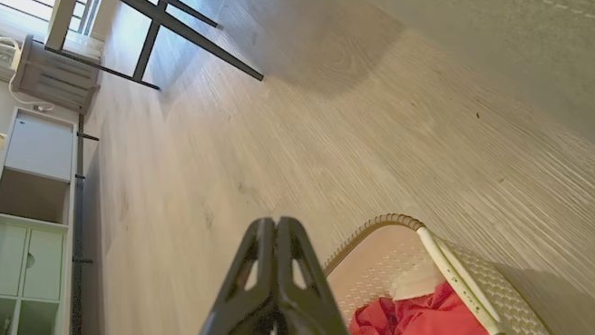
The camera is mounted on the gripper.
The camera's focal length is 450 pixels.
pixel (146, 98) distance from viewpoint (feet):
6.8
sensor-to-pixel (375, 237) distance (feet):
1.6
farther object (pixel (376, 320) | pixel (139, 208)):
pixel (139, 208)
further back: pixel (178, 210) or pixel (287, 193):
pixel (178, 210)
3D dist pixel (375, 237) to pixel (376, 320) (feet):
0.4
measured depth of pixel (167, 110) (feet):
5.7
